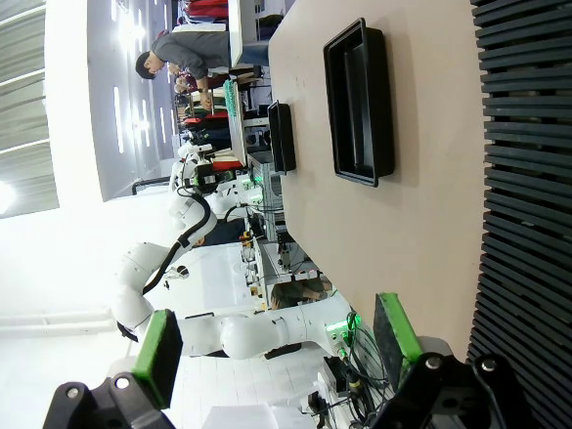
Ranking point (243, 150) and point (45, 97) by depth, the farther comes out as point (45, 97).
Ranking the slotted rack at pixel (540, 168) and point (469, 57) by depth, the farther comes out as point (469, 57).
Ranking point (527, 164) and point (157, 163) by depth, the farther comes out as point (157, 163).
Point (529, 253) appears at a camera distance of 18.5 cm.
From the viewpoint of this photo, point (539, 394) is 16.9 cm away.
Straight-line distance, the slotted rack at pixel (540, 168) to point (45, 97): 499.4 cm.
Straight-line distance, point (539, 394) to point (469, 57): 25.2 cm.
